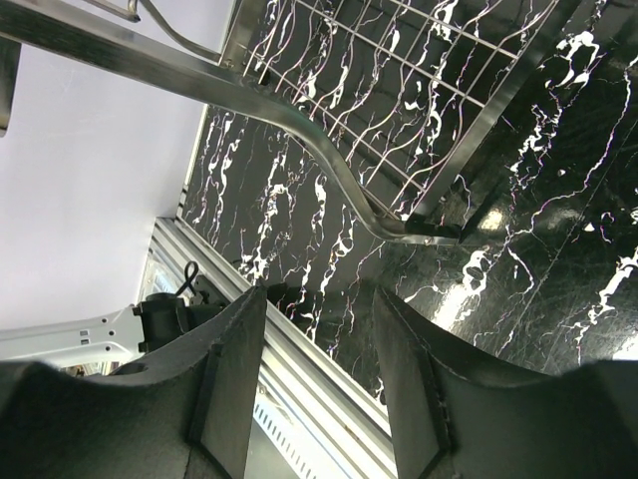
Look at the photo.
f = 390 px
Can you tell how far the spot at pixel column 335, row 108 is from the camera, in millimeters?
480 millimeters
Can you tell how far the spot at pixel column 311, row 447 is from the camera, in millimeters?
497 millimeters
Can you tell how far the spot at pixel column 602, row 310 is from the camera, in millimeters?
294 millimeters
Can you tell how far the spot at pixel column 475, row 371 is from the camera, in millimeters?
69 millimeters
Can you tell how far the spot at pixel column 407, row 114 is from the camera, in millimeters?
411 millimeters
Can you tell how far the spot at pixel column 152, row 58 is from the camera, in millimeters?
113 millimeters
